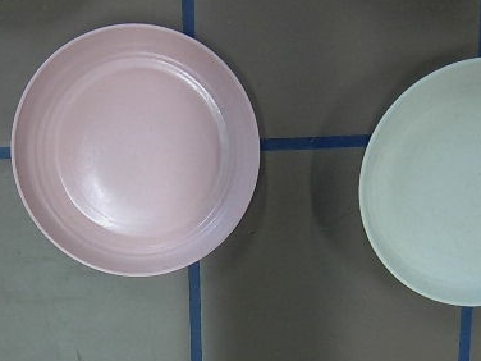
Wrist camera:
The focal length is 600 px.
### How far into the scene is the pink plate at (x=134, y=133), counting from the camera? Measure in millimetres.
About 501 millimetres.

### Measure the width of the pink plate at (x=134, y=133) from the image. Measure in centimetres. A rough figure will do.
About 20 centimetres.

